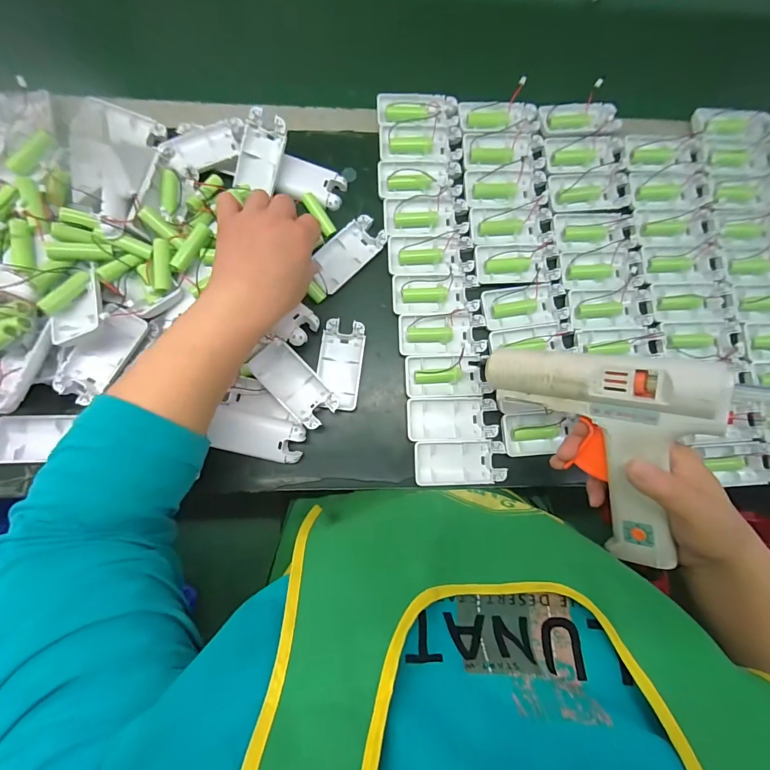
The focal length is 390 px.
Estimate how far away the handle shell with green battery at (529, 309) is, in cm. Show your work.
Edge pixels: (481, 303), (564, 293)
True size ≈ 9.5 cm
Apparent size = √((564 − 481)² + (303 − 293)²) = 84 px
Distance from the camera = focal length × true size / apparent size = 390 × 9.5 / 84 = 44.1 cm
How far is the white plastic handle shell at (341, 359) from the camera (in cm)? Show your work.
Edge pixels: (353, 321), (340, 411)
True size ≈ 9.6 cm
Apparent size = √((353 − 340)² + (411 − 321)²) = 91 px
Distance from the camera = focal length × true size / apparent size = 390 × 9.6 / 91 = 41.1 cm
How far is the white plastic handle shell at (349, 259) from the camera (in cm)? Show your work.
Edge pixels: (321, 285), (383, 230)
True size ≈ 9.2 cm
Apparent size = √((383 − 321)² + (285 − 230)²) = 83 px
Distance from the camera = focal length × true size / apparent size = 390 × 9.2 / 83 = 43.2 cm
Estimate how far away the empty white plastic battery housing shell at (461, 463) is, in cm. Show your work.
Edge pixels: (414, 471), (507, 469)
True size ≈ 9.7 cm
Apparent size = √((507 − 414)² + (471 − 469)²) = 93 px
Distance from the camera = focal length × true size / apparent size = 390 × 9.7 / 93 = 40.7 cm
